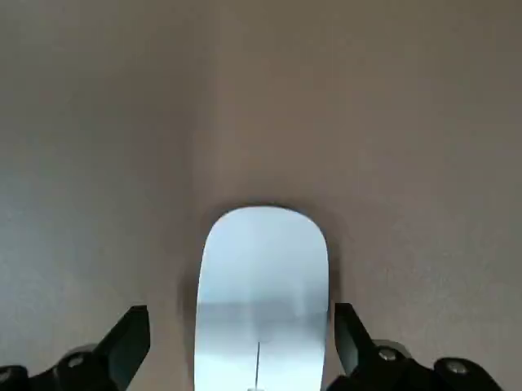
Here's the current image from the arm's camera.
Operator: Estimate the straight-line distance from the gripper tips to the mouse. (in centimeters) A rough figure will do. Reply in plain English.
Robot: The gap from the gripper tips to the mouse is around 2 cm.
